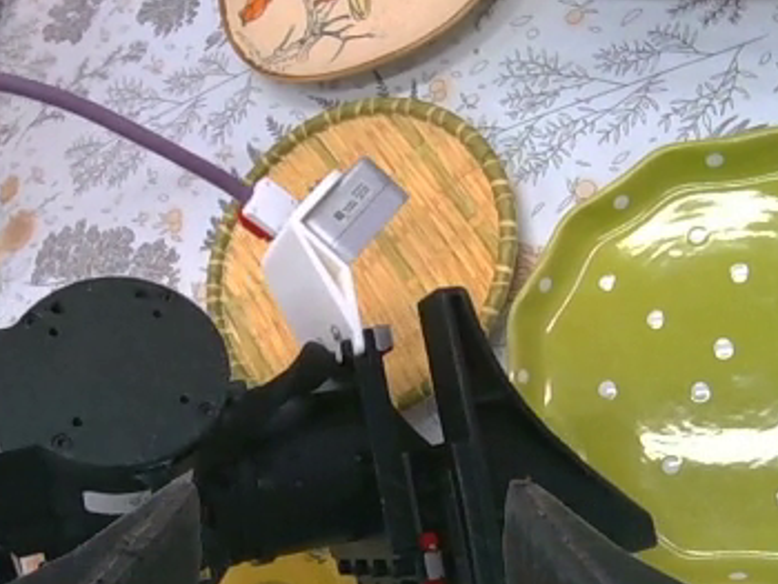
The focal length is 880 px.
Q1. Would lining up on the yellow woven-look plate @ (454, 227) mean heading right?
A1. yes

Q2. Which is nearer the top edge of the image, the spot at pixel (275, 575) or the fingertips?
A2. the fingertips

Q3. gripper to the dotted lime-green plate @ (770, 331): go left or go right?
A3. right

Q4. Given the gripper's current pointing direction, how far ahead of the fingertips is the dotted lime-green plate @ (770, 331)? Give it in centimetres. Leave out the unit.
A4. 16.9

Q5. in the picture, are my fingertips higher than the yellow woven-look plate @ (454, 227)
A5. no

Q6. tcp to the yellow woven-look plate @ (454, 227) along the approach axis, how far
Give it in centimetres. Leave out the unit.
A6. 26.0

